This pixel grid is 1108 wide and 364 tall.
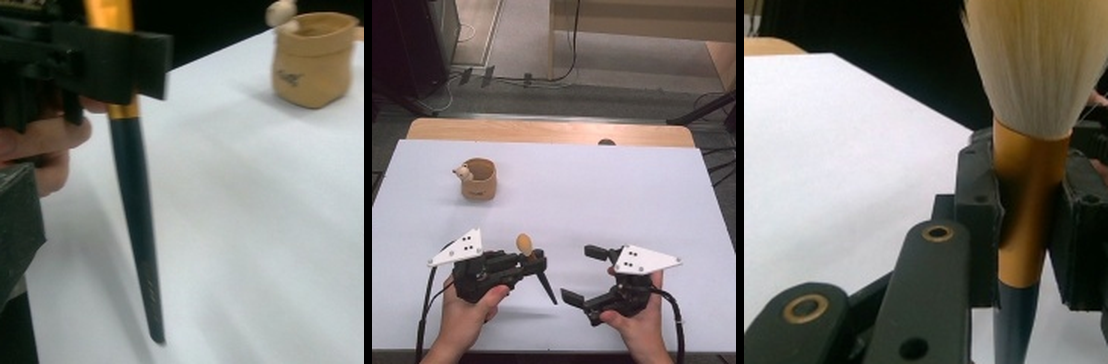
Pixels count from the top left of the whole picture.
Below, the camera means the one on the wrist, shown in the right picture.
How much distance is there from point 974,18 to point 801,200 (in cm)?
26.0

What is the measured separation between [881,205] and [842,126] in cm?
13.4

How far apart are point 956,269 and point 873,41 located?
128.4 centimetres

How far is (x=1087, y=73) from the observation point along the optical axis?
0.08 metres

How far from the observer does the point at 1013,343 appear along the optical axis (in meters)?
0.12

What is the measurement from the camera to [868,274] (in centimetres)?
26.9

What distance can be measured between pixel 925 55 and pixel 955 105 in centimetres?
17.4

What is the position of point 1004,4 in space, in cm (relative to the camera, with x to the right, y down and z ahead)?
(1.5, -3.4, 7.2)

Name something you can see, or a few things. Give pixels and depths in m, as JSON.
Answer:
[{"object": "brush", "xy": [1029, 216], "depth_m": 0.091}]

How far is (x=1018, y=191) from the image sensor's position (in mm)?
90

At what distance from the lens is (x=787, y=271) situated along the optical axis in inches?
9.92

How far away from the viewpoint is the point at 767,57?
0.52 m

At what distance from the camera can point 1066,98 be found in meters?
0.08

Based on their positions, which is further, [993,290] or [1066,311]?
[1066,311]

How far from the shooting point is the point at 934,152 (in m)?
0.45

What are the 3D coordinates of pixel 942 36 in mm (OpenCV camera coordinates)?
(51, -424, 1107)

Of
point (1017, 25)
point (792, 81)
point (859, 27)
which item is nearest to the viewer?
point (1017, 25)

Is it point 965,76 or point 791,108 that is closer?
point 791,108
